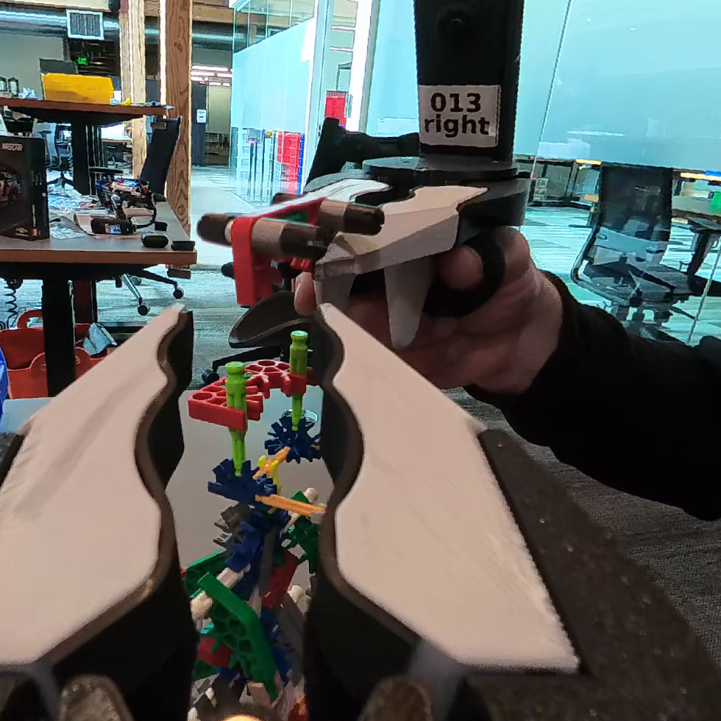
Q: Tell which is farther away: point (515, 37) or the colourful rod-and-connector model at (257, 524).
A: Point (515, 37).
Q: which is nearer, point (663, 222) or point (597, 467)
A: Point (597, 467).
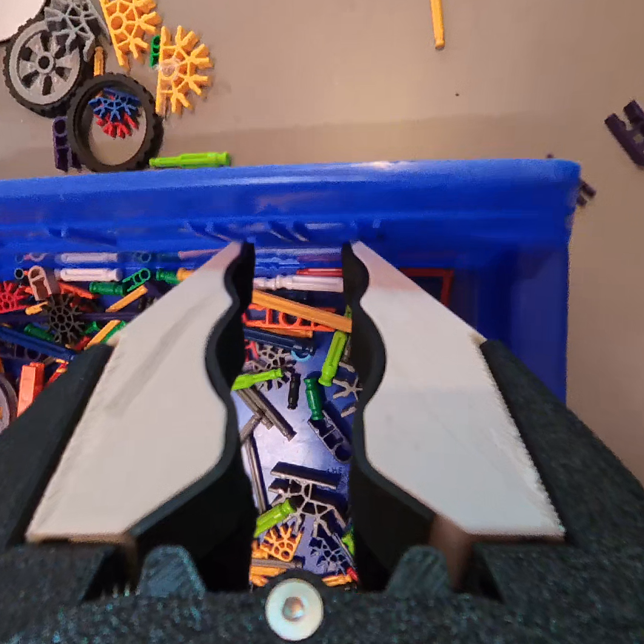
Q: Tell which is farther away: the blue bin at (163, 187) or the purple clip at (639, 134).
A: The purple clip.
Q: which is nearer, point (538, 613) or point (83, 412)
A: Point (538, 613).
